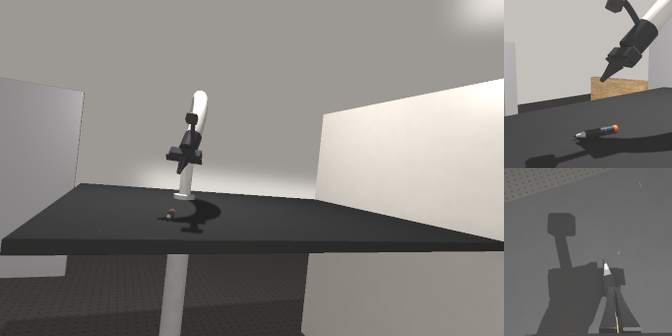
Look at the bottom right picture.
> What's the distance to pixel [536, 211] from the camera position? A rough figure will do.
Its depth is about 33 centimetres.
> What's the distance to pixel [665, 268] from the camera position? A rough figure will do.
Its depth is about 27 centimetres.
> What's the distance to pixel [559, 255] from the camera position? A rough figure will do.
Its depth is about 29 centimetres.
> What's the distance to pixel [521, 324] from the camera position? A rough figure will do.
Its depth is about 25 centimetres.
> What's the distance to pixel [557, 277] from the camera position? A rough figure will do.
Its depth is about 28 centimetres.
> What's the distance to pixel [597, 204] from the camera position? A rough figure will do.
Its depth is about 33 centimetres.
